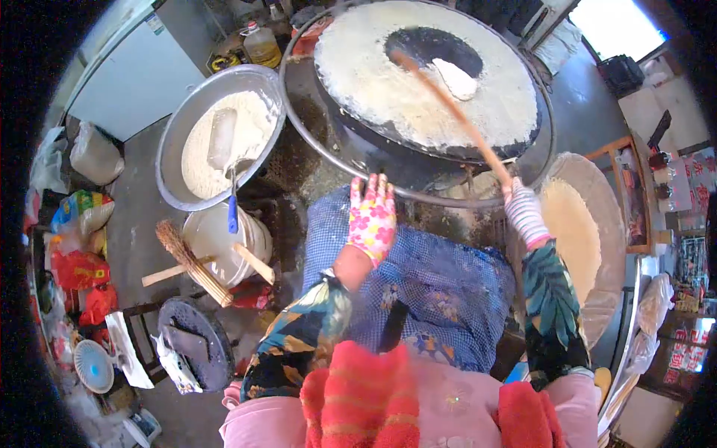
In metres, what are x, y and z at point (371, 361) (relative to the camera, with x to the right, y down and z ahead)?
(-0.002, 0.121, 0.205)

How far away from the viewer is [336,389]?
6.52 inches

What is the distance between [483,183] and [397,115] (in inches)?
28.51

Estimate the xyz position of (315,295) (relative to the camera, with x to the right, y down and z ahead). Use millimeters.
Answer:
(-86, 84, 324)

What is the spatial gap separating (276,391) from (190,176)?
2.592ft

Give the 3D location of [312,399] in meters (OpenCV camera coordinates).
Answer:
(-0.056, 0.146, 0.166)

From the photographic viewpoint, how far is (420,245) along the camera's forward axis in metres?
0.557

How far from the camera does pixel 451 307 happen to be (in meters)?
0.474

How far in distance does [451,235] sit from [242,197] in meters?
0.862

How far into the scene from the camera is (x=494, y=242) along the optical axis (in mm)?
914

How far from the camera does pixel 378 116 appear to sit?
0.406 m

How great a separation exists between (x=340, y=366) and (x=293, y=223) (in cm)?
79.1

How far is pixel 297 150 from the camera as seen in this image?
0.885 meters

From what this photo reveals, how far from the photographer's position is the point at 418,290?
1.615 ft

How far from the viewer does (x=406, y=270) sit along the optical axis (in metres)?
0.503

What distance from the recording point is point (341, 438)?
0.125 metres

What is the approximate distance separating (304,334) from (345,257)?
13.7 centimetres
